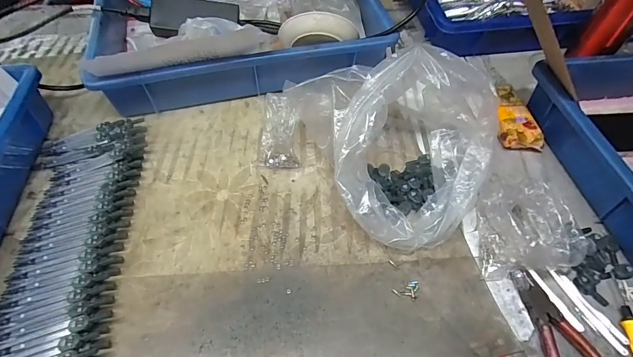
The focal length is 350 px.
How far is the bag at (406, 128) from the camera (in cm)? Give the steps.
Opposite edges: (414, 43), (413, 251)
Physical size ≈ 24.3 cm
Size in pixels = sqrt((414 - 413)^2 + (251 - 43)^2) = 208 px
Depth = focal length * physical size / size in pixels = 350 * 24.3 / 208 = 40.9 cm
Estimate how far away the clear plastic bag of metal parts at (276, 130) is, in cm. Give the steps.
Opposite edges: (279, 92), (278, 168)
Physical size ≈ 9.9 cm
Size in pixels = sqrt((279 - 278)^2 + (168 - 92)^2) = 76 px
Depth = focal length * physical size / size in pixels = 350 * 9.9 / 76 = 45.6 cm
